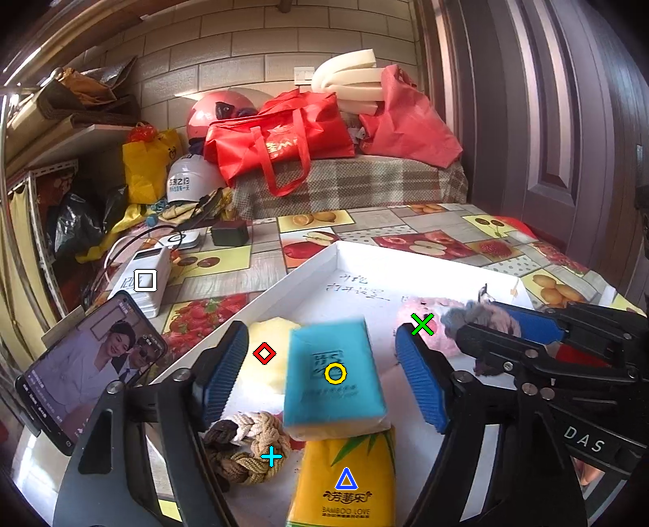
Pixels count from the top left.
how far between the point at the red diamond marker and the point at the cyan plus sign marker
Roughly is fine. Somewhere around 80 millimetres.
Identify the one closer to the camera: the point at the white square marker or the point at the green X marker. Looks like the point at the green X marker.
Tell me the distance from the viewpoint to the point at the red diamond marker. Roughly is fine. 174 millimetres.
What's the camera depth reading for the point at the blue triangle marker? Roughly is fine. Close to 89 millimetres.
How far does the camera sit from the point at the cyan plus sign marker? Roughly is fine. Somewhere near 107 millimetres.
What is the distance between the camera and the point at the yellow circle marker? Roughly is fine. The depth is 129 millimetres.
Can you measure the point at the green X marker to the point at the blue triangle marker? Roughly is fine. ~128 millimetres
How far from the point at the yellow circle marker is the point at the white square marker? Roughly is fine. approx 267 millimetres
